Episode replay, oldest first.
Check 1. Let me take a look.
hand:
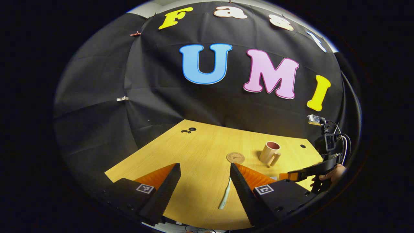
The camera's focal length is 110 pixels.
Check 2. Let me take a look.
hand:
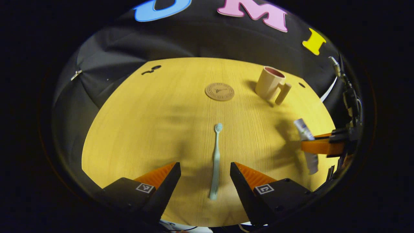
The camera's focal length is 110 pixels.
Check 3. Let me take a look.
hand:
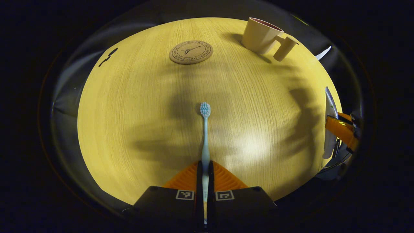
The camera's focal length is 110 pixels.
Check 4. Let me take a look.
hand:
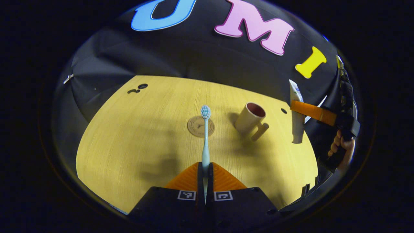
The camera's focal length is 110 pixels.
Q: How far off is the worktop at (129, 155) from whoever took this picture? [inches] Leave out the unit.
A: 8.1
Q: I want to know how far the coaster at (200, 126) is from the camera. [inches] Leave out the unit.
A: 13.0
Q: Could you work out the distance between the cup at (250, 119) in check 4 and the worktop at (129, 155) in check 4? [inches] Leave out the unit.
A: 14.7
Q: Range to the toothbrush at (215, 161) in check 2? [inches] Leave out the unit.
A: 6.9
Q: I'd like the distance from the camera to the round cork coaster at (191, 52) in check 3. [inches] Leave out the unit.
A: 6.5
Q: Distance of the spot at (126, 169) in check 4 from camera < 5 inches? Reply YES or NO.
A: NO
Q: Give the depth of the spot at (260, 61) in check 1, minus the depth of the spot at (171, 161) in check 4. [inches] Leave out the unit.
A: 9.0
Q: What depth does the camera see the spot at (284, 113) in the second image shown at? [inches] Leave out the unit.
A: 10.7
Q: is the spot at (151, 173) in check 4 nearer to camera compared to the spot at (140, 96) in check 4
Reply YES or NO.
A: YES
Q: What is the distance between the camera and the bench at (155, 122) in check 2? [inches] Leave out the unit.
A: 8.8
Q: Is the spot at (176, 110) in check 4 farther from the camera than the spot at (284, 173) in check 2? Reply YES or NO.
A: YES
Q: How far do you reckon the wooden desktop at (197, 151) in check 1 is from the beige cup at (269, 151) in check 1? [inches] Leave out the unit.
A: 13.3
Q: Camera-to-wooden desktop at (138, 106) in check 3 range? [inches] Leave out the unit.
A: 5.8
